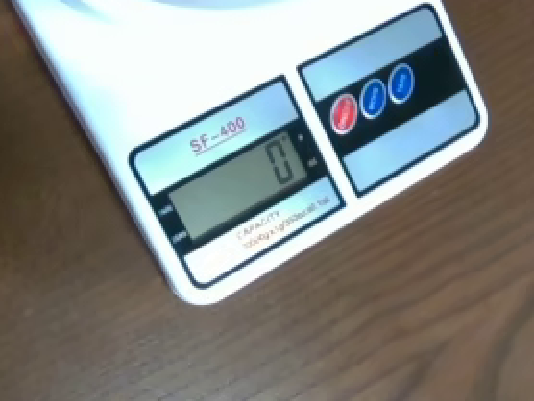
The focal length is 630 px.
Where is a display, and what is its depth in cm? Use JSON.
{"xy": [260, 173], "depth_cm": 23.0}
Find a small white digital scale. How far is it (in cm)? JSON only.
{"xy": [277, 112], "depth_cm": 23.2}
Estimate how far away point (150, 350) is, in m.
0.23
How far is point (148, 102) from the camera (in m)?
0.22
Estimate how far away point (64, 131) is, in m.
0.23
